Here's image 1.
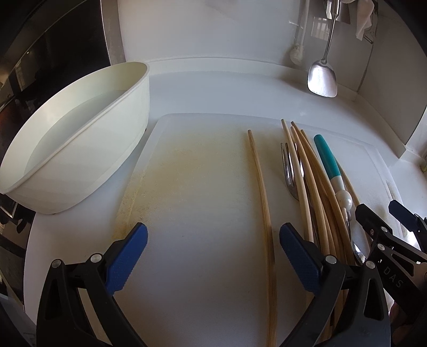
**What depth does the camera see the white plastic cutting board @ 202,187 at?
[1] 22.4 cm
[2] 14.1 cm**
2

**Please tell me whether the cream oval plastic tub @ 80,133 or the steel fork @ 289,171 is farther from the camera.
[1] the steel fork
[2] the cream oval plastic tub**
1

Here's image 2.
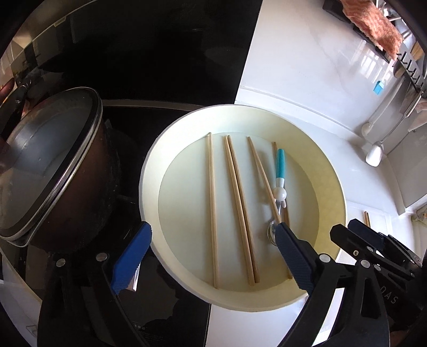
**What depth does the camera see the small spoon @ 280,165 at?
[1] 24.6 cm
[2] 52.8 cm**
1

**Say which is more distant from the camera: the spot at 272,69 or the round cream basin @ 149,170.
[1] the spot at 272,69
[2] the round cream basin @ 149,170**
1

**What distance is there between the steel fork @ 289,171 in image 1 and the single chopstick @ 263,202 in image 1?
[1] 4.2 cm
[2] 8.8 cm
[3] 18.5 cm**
1

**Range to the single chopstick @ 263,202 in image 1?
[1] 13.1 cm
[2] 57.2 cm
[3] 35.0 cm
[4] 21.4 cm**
1

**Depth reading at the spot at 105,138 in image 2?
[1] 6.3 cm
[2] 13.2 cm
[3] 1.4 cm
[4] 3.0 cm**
2

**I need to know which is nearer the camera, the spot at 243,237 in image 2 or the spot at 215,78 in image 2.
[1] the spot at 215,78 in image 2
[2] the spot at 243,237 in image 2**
2

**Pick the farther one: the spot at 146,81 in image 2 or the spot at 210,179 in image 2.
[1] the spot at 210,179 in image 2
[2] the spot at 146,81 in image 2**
2

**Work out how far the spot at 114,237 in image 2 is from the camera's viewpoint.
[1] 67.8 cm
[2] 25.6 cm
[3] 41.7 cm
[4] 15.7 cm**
4

